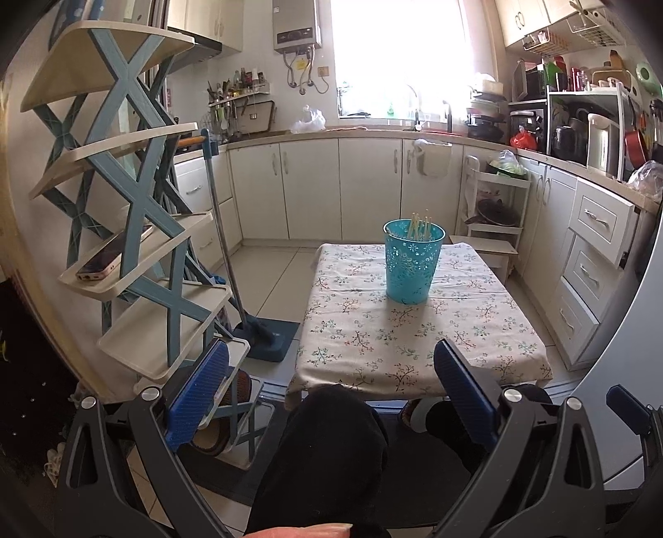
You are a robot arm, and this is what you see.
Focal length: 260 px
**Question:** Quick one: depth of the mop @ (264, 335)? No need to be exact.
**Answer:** Approx. 94 cm

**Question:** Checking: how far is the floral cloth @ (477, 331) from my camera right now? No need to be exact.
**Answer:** Approx. 45 cm

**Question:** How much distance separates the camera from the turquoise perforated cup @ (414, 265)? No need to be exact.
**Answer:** Approx. 49 cm

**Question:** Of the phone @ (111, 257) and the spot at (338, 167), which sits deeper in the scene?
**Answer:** The spot at (338, 167)

